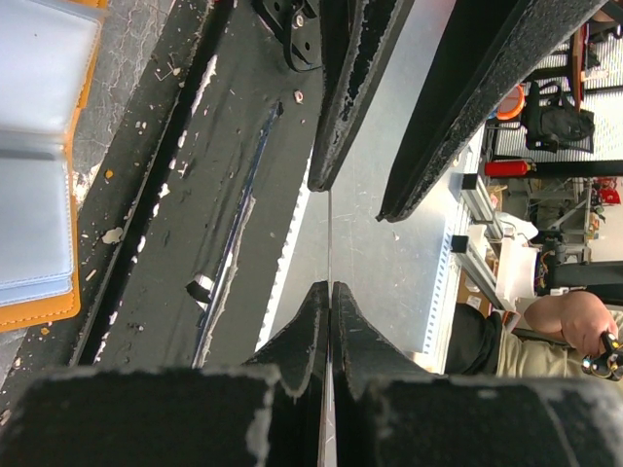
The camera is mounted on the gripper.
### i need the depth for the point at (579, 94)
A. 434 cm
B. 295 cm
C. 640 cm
B

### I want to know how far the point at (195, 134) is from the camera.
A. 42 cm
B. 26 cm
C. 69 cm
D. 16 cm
B

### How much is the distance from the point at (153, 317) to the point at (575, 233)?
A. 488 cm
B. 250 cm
A

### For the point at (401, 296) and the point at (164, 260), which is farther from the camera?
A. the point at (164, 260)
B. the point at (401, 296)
B

